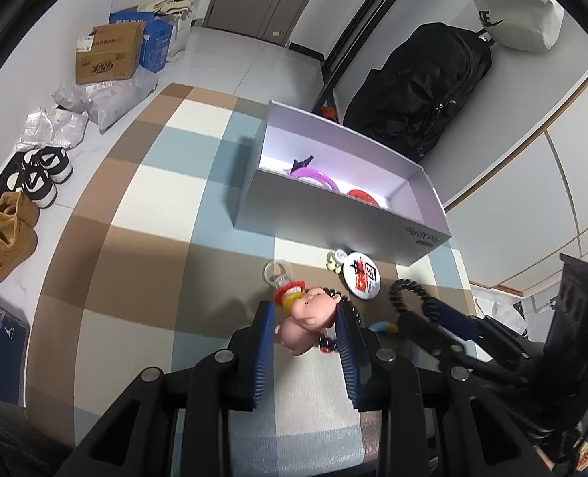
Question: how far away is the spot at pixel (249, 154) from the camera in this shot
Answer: Around 9 inches.

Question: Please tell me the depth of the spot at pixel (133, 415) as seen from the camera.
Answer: Around 2 inches.

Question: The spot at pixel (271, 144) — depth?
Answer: Around 9 inches.

